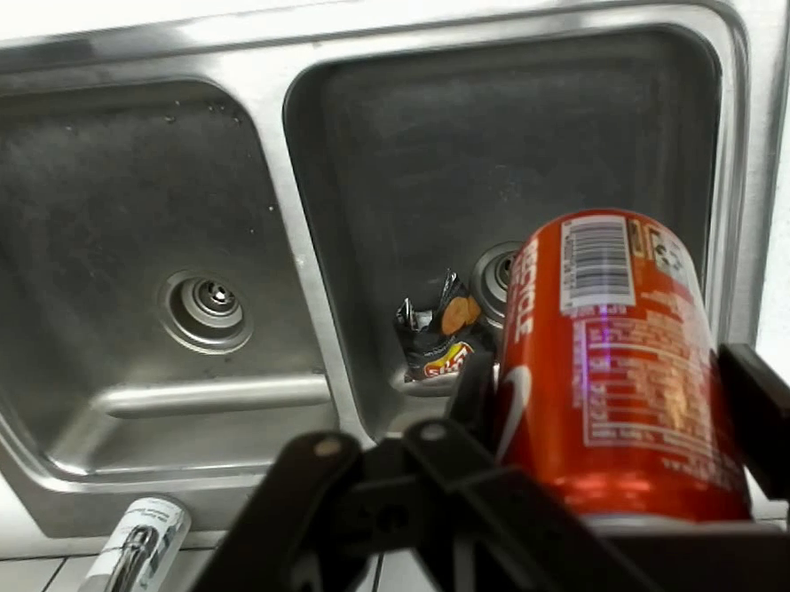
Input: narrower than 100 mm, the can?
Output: yes
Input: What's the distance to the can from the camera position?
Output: 136 mm
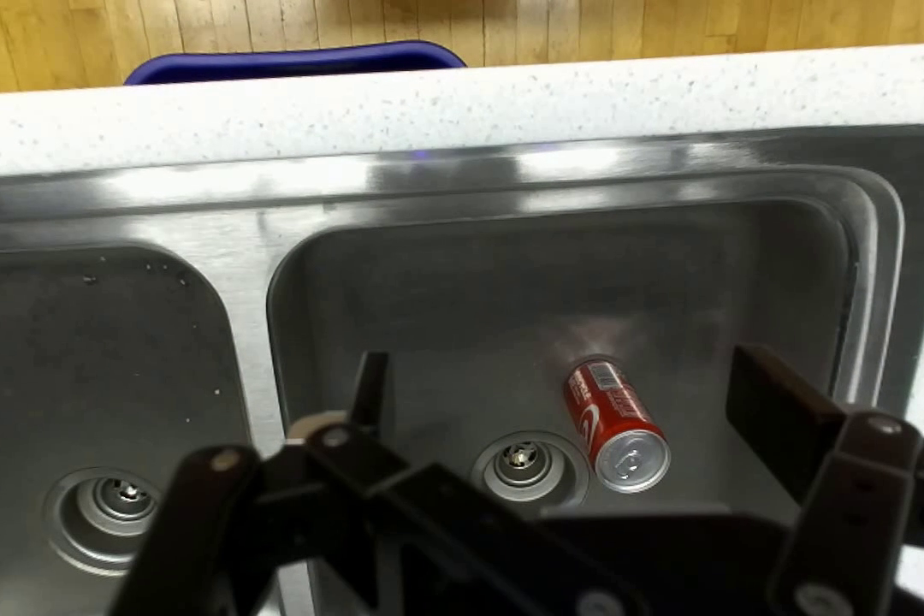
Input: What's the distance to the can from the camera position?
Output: 466 mm
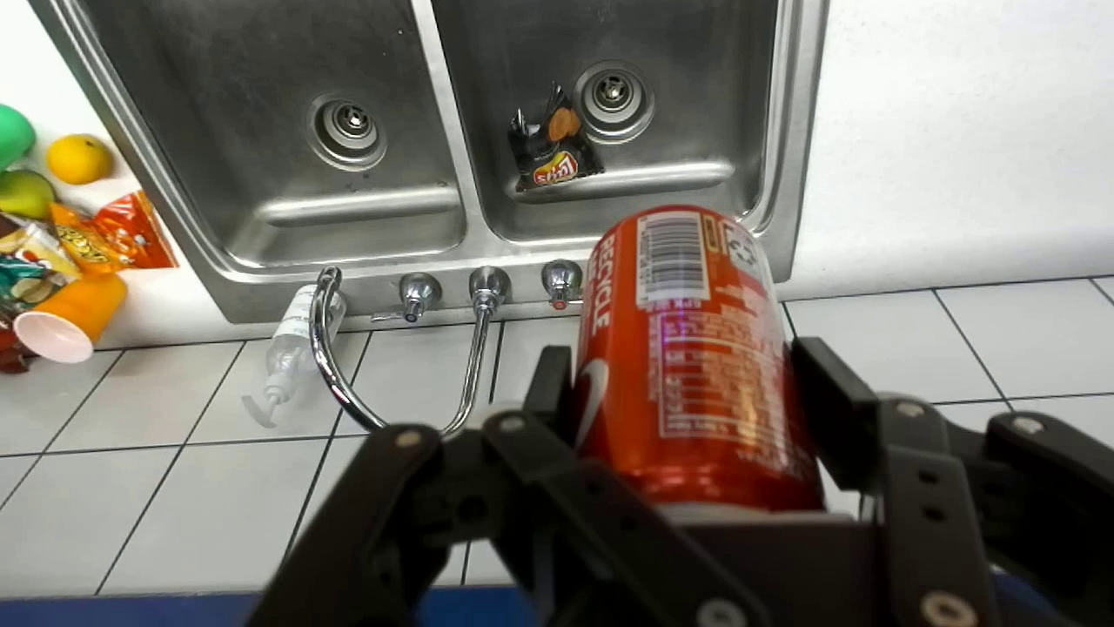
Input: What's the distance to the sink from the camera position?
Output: 747 mm
